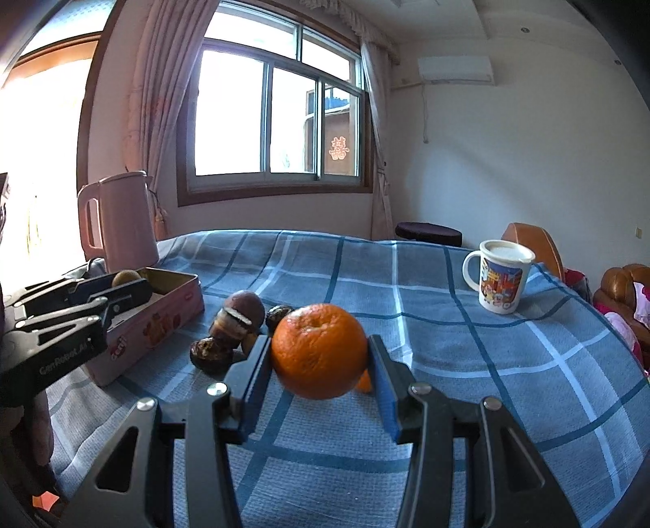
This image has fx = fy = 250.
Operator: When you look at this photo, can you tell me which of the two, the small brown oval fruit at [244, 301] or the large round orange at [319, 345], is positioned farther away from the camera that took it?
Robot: small brown oval fruit
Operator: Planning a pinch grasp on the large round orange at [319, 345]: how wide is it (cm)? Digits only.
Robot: 4.2
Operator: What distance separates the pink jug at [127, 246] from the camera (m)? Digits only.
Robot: 0.410
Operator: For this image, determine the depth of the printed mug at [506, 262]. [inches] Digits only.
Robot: 10.9
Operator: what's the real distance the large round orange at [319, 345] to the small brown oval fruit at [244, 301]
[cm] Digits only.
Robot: 17.7
